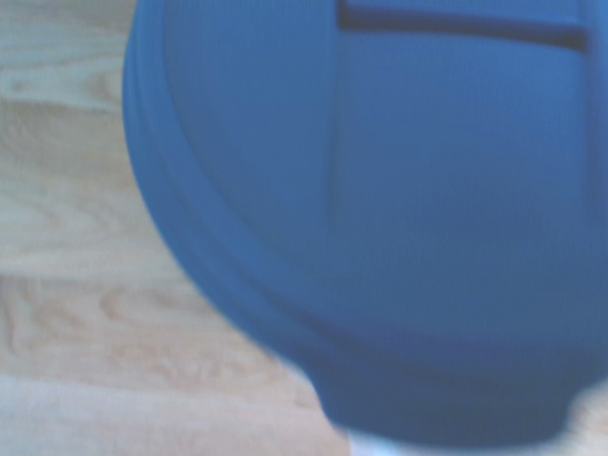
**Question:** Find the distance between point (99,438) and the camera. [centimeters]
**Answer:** Roughly 27.6 cm from the viewpoint.

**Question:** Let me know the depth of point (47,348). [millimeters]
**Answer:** I'd estimate 289 mm.

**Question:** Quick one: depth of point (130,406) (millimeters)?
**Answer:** Its depth is about 281 mm.

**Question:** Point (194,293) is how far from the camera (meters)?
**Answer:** Maybe 0.301 m.

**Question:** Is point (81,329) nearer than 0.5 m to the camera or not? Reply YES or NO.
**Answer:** YES.

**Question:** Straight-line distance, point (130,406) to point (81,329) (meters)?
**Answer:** Somewhere around 0.047 m.

